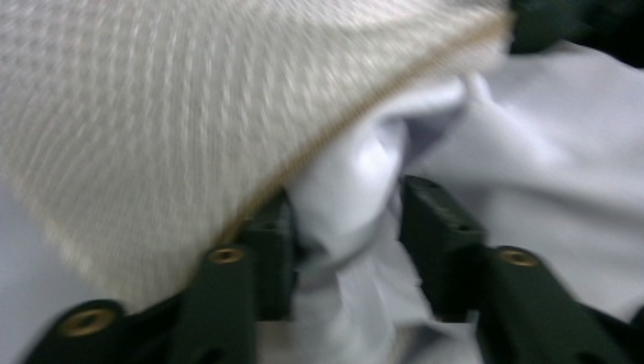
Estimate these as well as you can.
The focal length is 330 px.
Euclidean the white garment located at column 345, row 207–the spot at pixel column 385, row 132 - 2.2 cm.
the white garment located at column 345, row 207 distance from viewpoint - 8.3 cm.
the spot at pixel column 55, row 91 depth from viewpoint - 8.9 cm.
the spot at pixel column 419, row 78 → the spot at pixel column 348, row 191 length - 3.2 cm.
estimated depth of the spot at pixel column 419, row 78 - 7.8 cm.
the spot at pixel column 286, row 235 observed depth - 7.5 cm.
depth excess of the spot at pixel column 385, row 132 over the spot at pixel column 495, row 317 - 2.3 cm.
depth at the spot at pixel column 348, row 191 - 8.2 cm.
